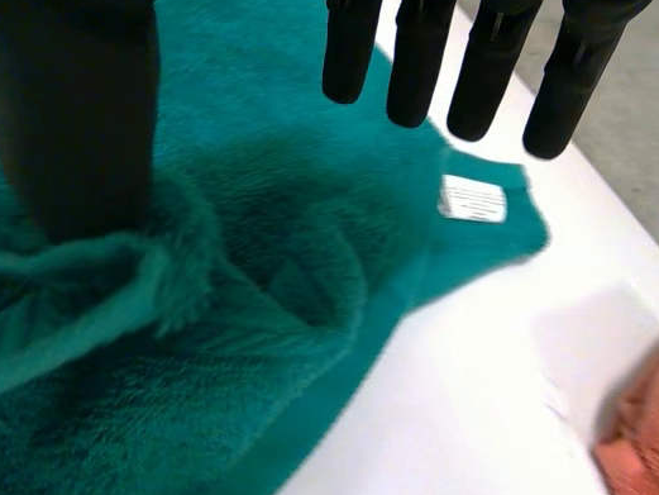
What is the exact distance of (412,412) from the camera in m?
0.191

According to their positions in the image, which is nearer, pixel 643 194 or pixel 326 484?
pixel 326 484

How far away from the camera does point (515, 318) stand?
27.1 cm

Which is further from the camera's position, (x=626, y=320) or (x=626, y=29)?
(x=626, y=29)

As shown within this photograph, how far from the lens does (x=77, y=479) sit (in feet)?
0.380

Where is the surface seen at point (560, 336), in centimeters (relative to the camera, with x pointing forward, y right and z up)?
(29.1, 13.7, -5.2)

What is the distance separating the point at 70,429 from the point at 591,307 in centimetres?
32.6

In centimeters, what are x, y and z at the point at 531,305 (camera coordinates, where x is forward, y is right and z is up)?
(29.1, 12.0, -3.4)

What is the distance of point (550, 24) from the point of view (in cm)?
52.6

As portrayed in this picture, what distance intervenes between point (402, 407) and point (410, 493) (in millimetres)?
30

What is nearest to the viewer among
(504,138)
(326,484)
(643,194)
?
(326,484)

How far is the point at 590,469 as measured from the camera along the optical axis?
0.779 ft

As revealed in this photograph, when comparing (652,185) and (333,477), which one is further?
(652,185)

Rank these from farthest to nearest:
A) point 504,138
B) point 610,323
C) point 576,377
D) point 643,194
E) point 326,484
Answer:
point 643,194 > point 504,138 > point 610,323 > point 576,377 > point 326,484

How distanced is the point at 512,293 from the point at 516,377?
58 mm

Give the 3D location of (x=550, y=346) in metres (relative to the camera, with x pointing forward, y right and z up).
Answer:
(0.278, 0.125, -0.056)

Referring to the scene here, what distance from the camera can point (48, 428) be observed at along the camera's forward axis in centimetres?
11.8

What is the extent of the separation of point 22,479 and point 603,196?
0.542 metres

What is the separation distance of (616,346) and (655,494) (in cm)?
12.2

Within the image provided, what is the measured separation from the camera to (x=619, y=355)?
322mm

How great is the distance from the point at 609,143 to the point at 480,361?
0.420 meters

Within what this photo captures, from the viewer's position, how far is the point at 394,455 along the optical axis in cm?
17.5

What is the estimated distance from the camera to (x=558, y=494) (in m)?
0.215
